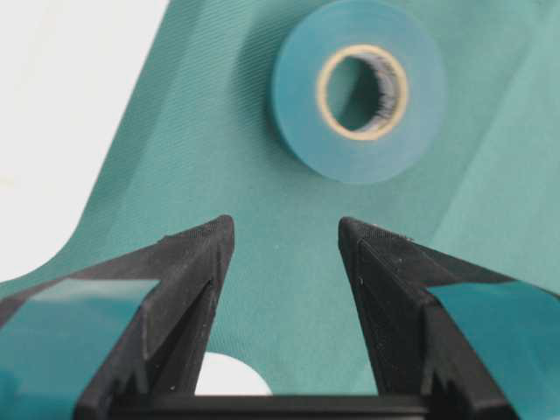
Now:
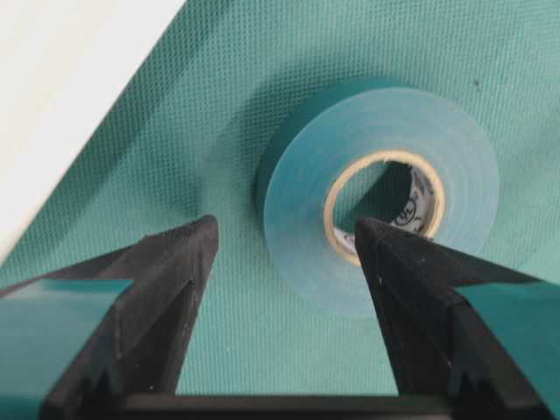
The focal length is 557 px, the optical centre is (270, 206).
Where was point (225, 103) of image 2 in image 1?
[230, 45]
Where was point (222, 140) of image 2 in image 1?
[234, 73]
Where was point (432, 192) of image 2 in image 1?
[395, 75]
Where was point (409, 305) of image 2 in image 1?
on the gripper
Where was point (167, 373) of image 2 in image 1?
on the gripper
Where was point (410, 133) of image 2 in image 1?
[366, 29]
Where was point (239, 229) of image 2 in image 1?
[261, 142]
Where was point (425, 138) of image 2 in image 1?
[378, 31]
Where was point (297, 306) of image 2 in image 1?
[322, 200]
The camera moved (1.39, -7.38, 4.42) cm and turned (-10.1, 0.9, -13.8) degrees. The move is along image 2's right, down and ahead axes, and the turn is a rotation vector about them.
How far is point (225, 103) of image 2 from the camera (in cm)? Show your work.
Same point in image 1: (230, 45)
Lens distortion: small
With the camera's turn undone = (230, 45) rotated by (10.1, -0.9, 13.8) degrees = (273, -74)
Parallax in y = -74 - 103 = -177 px
Pixels from centre = -74 - 206 = -280 px
Depth = (focal length · move down - pixels from centre · move ahead) / parallax = (557 · (-7.38) - (-280) · 4.42) / (-177) = (-4110.66 - (-1237.6)) / (-177) = -2873.06 / (-177) = 16.2 cm
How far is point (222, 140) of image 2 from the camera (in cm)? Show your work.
Same point in image 1: (234, 73)
Lens distortion: small
With the camera's turn undone = (234, 73) rotated by (10.1, -0.9, 13.8) degrees = (270, -42)
Parallax in y = -42 - 140 = -182 px
Pixels from centre = -42 - 206 = -248 px
Depth = (focal length · move down - pixels from centre · move ahead) / parallax = (557 · (-7.38) - (-248) · 4.42) / (-182) = (-4110.66 - (-1096.16)) / (-182) = -3014.5 / (-182) = 16.6 cm
